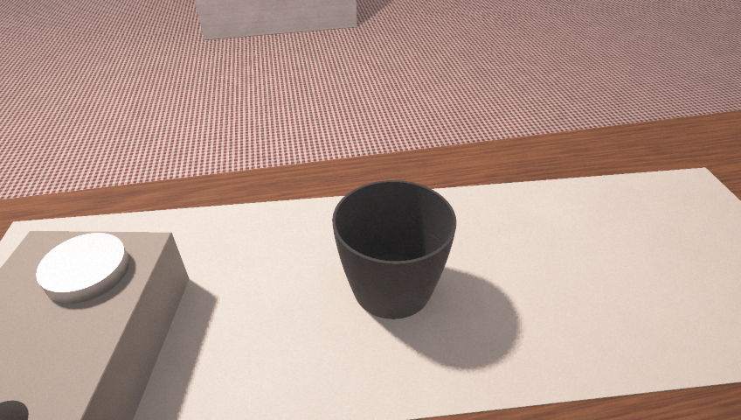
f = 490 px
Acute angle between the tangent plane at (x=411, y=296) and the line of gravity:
11 degrees
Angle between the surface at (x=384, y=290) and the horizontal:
81 degrees
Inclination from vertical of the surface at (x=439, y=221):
7 degrees
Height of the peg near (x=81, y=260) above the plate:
1 cm
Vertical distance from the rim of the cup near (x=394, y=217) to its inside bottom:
6 cm
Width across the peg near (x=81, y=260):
5 cm
